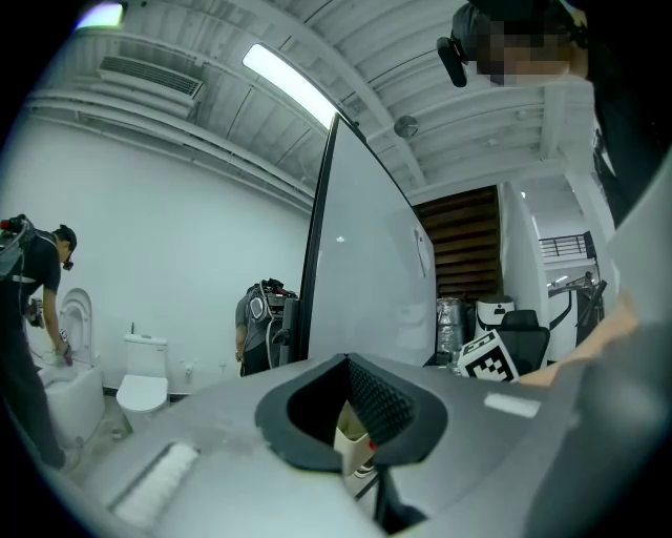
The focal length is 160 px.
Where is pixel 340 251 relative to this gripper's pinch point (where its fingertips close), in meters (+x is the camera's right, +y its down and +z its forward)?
(-0.004, -0.095, 0.221)

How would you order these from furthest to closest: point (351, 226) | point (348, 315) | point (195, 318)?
1. point (195, 318)
2. point (351, 226)
3. point (348, 315)

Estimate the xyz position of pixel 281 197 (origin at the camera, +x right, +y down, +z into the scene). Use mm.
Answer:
(-798, -1043, 2037)

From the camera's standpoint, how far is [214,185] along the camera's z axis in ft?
4.96

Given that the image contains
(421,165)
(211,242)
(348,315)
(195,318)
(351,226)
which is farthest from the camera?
(421,165)

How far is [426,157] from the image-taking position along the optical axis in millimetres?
1516

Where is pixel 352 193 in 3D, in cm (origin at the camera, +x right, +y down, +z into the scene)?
(3.5, -20.2, 38.9)

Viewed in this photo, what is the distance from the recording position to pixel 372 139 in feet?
4.00

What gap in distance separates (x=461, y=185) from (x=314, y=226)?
7.229ft

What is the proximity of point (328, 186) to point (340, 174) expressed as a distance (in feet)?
0.24

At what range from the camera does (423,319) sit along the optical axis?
0.79 metres

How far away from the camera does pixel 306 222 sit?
247.8cm

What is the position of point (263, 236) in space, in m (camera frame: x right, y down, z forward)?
(-0.992, -0.449, 1.936)

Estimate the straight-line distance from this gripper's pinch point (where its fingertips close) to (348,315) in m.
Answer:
0.22

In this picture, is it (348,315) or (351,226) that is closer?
(348,315)

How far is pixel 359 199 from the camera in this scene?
0.41 m

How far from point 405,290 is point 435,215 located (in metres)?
2.25

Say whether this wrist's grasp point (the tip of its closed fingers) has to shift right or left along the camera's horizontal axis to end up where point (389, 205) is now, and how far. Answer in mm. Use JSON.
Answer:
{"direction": "right", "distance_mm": 185}

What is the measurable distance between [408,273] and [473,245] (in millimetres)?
2387

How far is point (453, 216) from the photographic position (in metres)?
2.02

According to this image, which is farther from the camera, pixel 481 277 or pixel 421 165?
pixel 481 277

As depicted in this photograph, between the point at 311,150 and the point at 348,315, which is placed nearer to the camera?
the point at 348,315

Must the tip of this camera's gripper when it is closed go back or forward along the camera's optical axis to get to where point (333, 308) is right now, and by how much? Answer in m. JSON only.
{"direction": "forward", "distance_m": 0.189}

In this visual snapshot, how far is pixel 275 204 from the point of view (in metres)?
2.11

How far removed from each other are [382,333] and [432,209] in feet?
7.86

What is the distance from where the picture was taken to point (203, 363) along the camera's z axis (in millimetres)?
1221

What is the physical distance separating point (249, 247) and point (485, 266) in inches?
143.32
